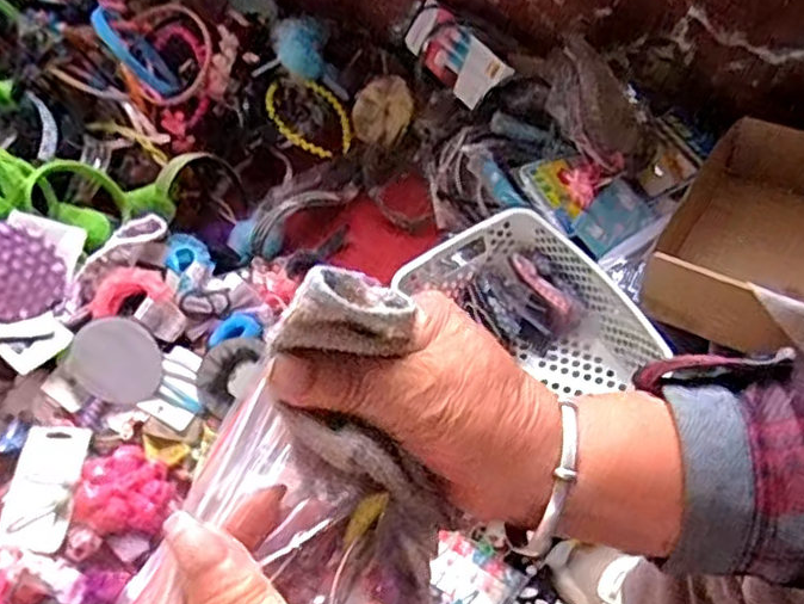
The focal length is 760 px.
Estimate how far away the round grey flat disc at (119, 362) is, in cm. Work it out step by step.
Endpoints: (62, 361), (163, 361)
Real size ~ 10.7 cm
Size in the image = 163 - 62 = 101 px
Depth = focal length * real size / size in the image = 760 * 10.7 / 101 = 80.5 cm
